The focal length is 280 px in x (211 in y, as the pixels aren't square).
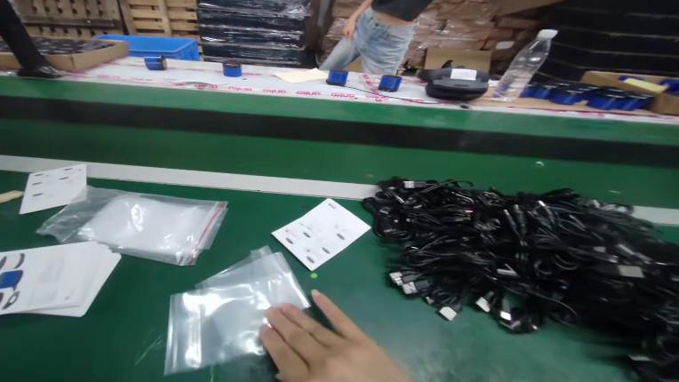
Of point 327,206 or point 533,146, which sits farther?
point 533,146

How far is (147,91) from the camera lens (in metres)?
0.593

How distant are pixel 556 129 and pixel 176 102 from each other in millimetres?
900

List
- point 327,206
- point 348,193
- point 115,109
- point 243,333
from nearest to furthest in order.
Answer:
point 243,333 → point 327,206 → point 348,193 → point 115,109

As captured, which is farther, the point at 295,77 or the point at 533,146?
the point at 295,77

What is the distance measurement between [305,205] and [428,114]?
0.502m

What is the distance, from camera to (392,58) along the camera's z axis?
1354mm

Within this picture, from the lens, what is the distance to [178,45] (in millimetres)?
1148

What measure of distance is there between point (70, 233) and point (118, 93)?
52.2 centimetres

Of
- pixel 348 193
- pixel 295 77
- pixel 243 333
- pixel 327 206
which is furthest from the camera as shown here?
pixel 295 77

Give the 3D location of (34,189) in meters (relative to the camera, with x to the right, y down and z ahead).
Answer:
(-0.428, 0.003, 0.328)

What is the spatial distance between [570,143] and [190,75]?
0.991 metres

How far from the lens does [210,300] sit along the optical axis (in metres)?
0.284

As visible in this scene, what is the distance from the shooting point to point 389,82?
80.0 cm

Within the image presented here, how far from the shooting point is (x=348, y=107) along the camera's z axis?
68.6cm

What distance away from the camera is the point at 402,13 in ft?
3.277

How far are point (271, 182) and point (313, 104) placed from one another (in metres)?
0.376

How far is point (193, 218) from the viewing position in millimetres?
331

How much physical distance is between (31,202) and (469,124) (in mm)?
832

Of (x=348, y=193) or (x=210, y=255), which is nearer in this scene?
(x=210, y=255)

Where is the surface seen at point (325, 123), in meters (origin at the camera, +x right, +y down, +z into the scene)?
(-0.028, -0.191, 0.586)

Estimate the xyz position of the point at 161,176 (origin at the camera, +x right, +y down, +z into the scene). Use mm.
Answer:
(-267, -24, 384)

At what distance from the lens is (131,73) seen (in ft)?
2.257
